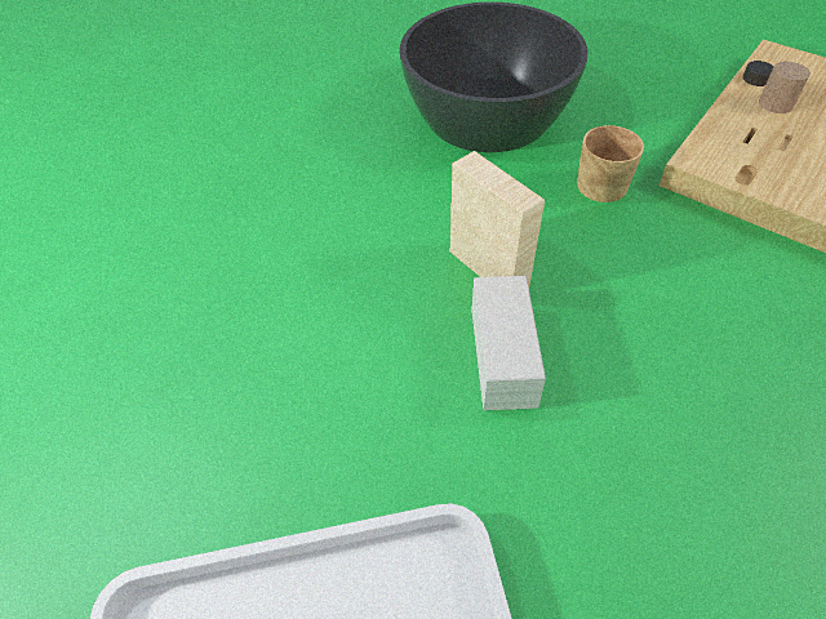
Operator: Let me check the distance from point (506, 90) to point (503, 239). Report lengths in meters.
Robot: Around 0.239 m.
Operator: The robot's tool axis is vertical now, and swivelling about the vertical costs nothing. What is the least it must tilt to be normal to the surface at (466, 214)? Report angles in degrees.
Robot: Around 90 degrees.
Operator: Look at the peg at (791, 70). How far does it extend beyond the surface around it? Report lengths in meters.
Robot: Around 0.030 m.
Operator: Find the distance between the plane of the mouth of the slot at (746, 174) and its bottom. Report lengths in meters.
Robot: Around 0.007 m.
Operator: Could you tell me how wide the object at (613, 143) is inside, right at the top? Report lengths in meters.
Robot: Around 0.040 m.
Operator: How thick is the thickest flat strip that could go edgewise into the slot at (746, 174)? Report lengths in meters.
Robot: Around 0.011 m.
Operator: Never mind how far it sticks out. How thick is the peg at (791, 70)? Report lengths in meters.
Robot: Around 0.026 m.
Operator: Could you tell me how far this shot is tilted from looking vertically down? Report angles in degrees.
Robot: Around 38 degrees.
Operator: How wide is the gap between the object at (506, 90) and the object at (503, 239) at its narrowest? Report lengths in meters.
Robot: Around 0.081 m.
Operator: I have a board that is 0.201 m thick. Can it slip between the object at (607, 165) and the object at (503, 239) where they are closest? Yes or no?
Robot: No.
